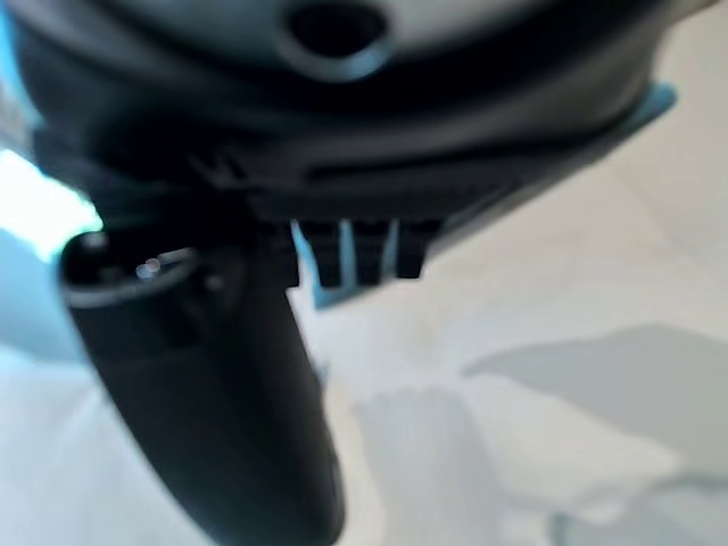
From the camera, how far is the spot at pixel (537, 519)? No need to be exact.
23 cm

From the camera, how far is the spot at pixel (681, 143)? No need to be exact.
29 cm

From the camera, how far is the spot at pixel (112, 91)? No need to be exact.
4 cm

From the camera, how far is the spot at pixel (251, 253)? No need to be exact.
6 cm

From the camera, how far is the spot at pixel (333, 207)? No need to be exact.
6 cm

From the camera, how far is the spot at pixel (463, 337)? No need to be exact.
34 cm

